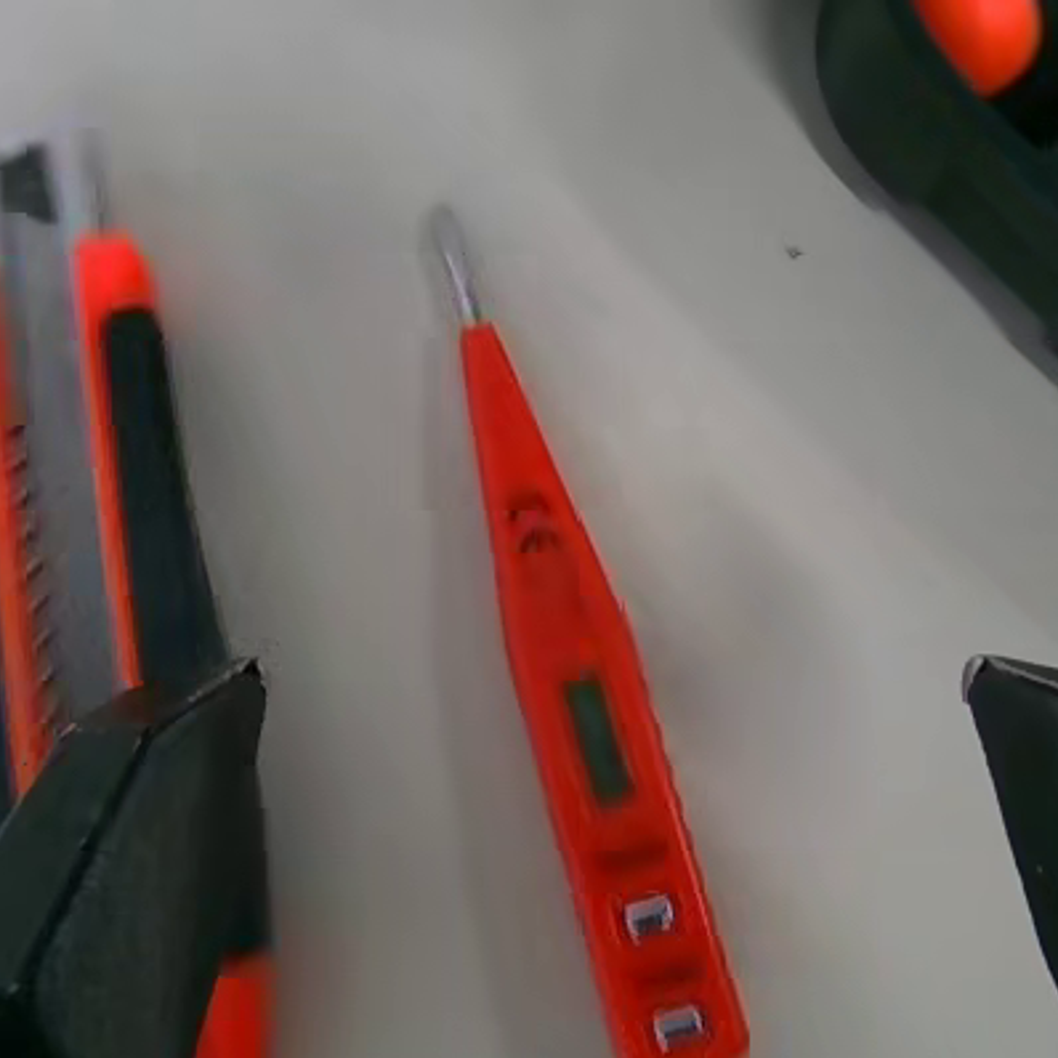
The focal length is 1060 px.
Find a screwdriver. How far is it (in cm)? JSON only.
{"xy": [657, 958], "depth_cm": 13.2}
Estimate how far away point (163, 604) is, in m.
0.133
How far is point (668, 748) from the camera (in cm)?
14.5
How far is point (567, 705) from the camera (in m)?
0.137
